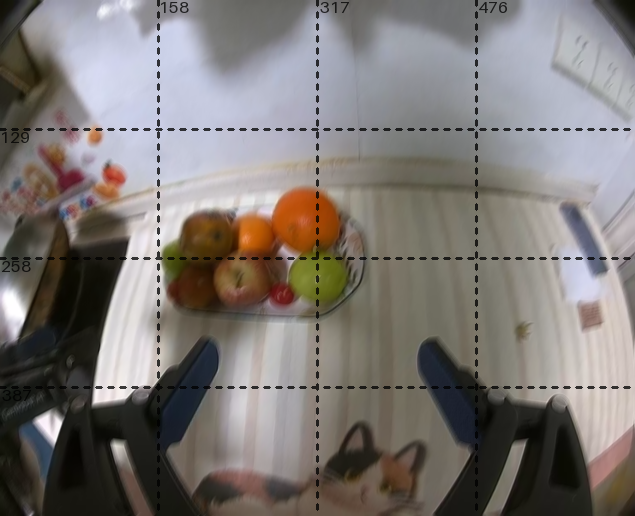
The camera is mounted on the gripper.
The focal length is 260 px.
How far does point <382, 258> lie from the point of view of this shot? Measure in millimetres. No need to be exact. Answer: Estimated at 324 millimeters.
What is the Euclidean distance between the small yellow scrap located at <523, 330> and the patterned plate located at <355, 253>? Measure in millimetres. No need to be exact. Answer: It comes to 250 millimeters.
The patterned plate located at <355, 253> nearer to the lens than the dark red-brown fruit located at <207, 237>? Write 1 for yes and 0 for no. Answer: 0
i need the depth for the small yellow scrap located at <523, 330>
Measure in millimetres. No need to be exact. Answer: The depth is 243 millimeters.
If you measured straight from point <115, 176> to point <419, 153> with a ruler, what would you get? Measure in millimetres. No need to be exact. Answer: approx 540 millimeters
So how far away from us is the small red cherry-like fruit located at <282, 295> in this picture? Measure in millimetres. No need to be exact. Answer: The small red cherry-like fruit located at <282, 295> sits about 283 millimeters away.
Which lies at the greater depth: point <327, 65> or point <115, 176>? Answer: Point <115, 176> is deeper.
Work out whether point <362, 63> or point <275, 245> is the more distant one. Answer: Point <275, 245> sits farther back.
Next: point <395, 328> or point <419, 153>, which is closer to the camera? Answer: Point <395, 328> is closest.
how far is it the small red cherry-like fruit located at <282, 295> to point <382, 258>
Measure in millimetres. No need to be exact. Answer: About 136 millimeters.
